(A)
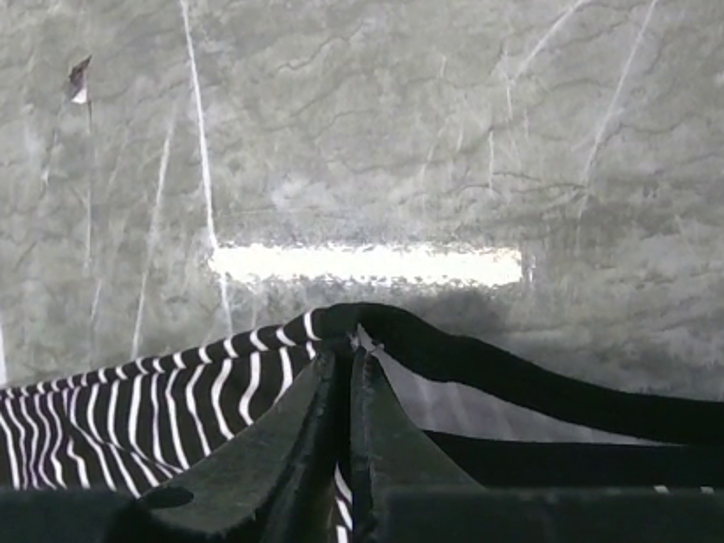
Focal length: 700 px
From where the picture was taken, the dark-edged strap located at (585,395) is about 16.8 cm away.
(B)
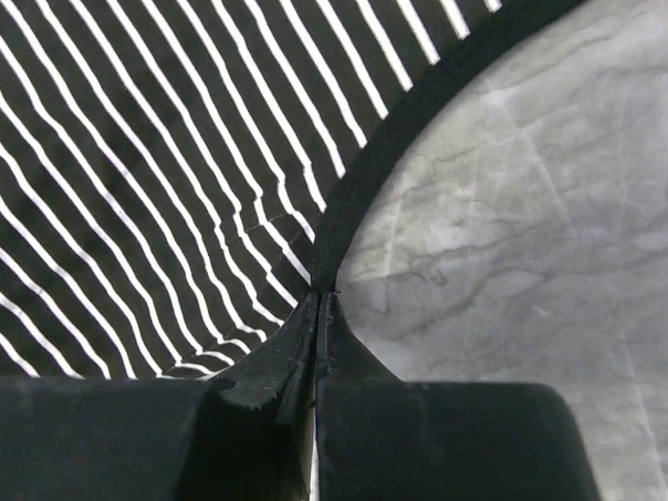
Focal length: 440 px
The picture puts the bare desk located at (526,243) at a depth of 13.1 cm.
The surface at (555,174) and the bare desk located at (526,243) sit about 2.2 cm from each other.
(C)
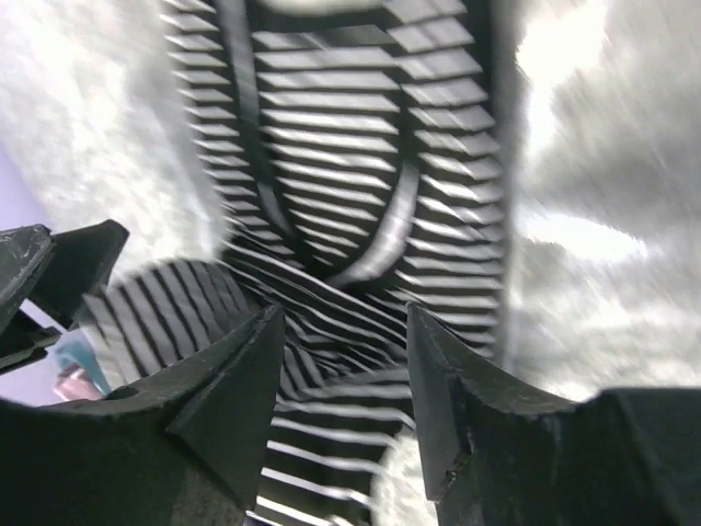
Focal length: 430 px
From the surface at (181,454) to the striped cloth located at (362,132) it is 16.3 cm.
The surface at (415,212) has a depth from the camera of 20.2 cm.
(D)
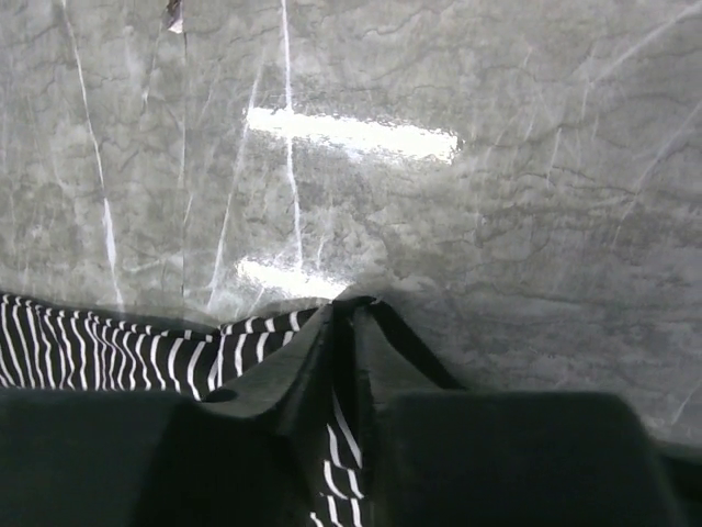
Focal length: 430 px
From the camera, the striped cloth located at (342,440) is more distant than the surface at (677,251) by 3.2 cm.
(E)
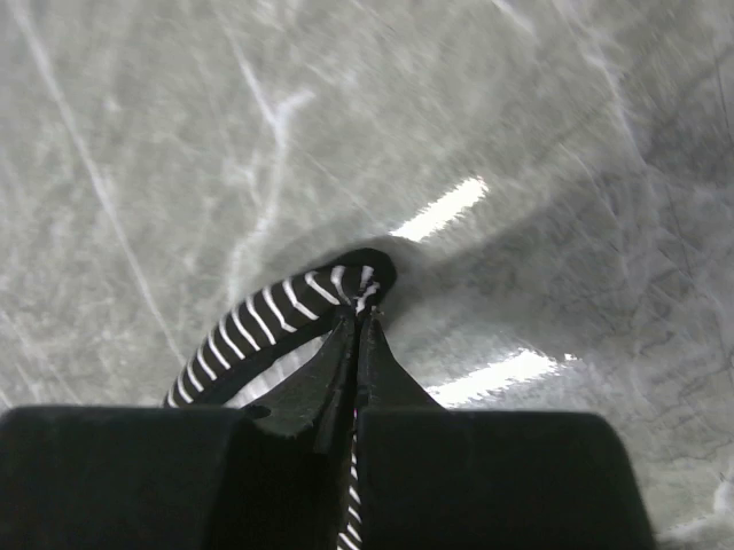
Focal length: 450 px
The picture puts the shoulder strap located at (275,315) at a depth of 18.7 cm.
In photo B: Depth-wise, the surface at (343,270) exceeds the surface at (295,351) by 5.4 cm.
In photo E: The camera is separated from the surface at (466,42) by 12.7 cm.
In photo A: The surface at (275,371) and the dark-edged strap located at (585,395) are 8.6 cm apart.
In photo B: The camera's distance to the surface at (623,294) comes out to 12.7 cm.
